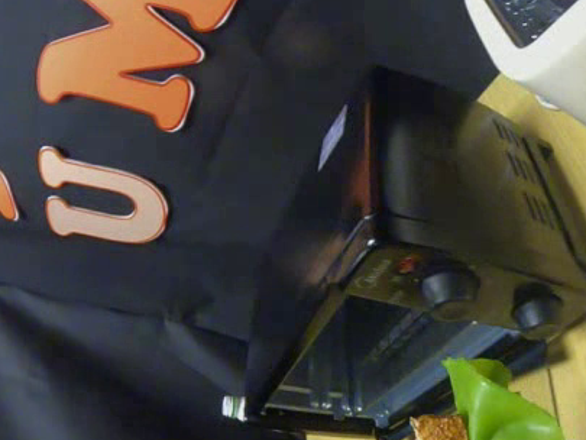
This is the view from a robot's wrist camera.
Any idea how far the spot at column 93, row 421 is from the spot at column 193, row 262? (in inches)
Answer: Around 21.5in.
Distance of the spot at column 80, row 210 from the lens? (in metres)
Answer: Around 0.949m.
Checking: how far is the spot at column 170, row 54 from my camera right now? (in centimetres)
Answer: Around 65.1cm.
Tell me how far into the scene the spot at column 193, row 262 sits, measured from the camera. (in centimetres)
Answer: Around 106.6cm.
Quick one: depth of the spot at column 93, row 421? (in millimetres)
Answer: Around 1046mm.
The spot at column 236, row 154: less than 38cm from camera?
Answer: No.
